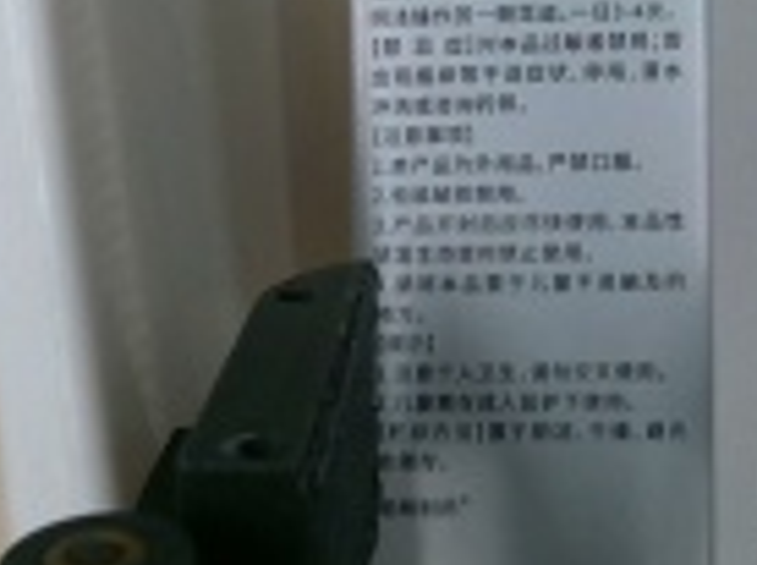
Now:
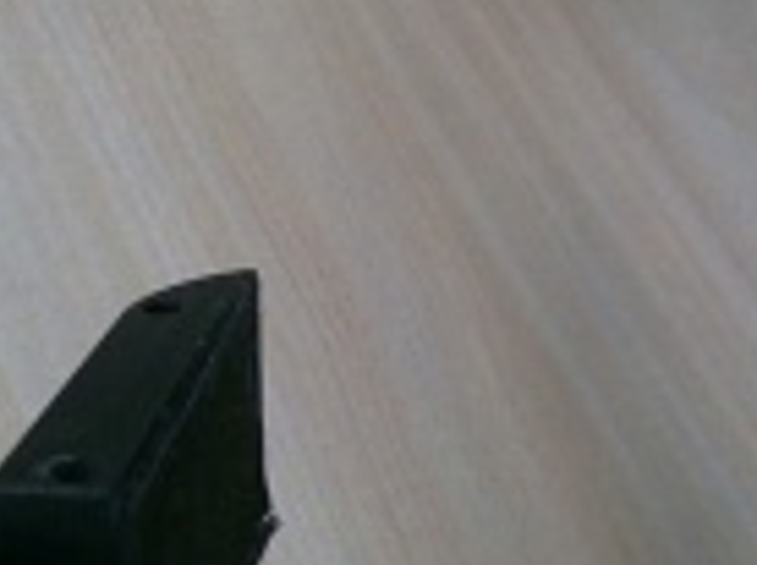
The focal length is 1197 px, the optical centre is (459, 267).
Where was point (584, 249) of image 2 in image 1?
out of view
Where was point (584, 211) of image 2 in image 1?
out of view
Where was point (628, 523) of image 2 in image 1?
out of view
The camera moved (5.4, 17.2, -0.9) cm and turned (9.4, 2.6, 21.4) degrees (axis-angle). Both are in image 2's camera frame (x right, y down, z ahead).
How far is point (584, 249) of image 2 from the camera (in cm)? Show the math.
Match in image 1: out of view, so can't triangulate
Depth by eye ≈ 20.1 cm
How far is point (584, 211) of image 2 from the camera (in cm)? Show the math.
Match in image 1: out of view, so can't triangulate
Depth by eye ≈ 20.2 cm
